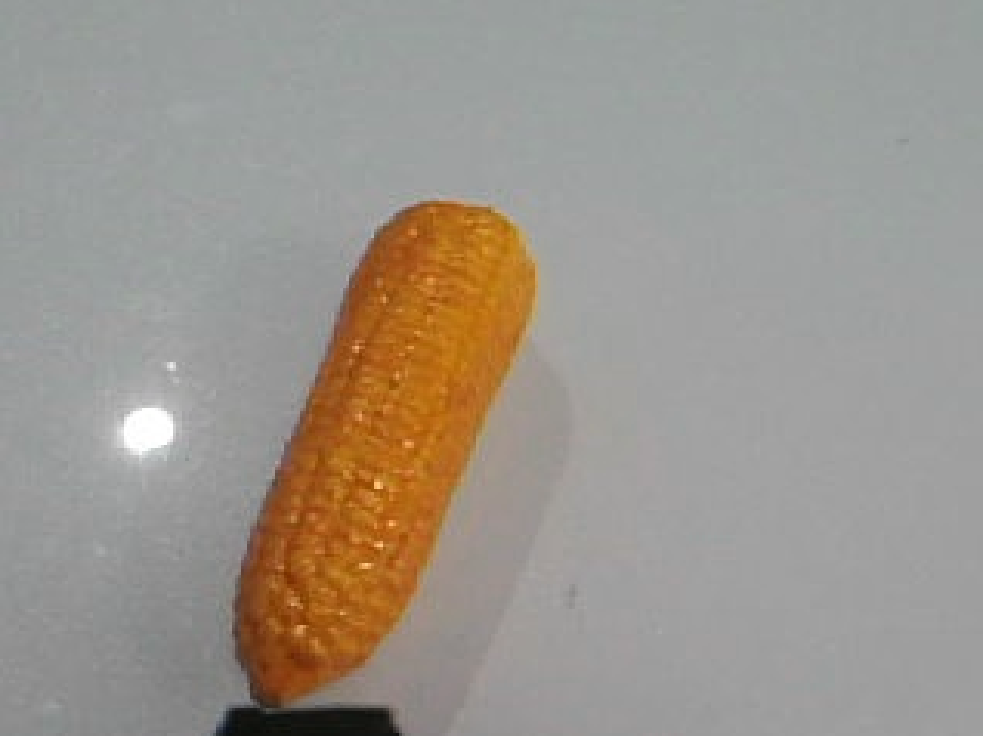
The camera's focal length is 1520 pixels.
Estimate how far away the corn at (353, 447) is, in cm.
34.6
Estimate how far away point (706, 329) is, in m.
0.43
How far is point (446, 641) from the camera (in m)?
0.37
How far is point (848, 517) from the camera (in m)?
0.40
